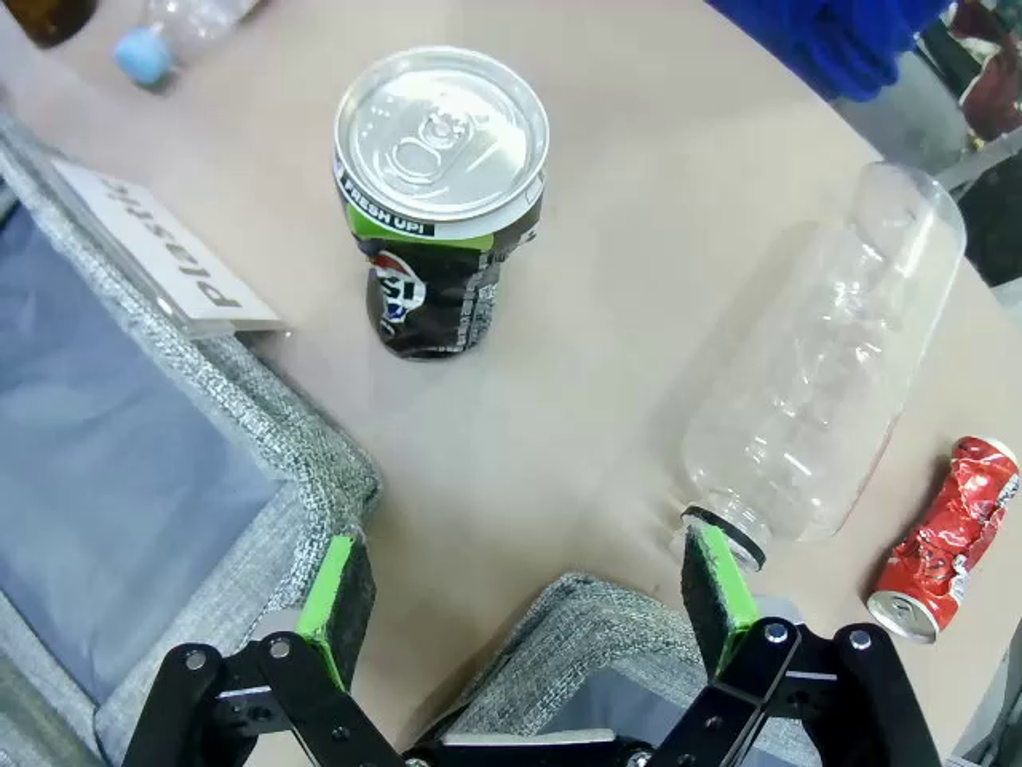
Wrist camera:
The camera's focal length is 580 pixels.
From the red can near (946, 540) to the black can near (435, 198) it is 12.6 inches.
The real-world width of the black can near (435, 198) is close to 2.0 inches.
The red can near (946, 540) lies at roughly 10.1 inches from the camera.
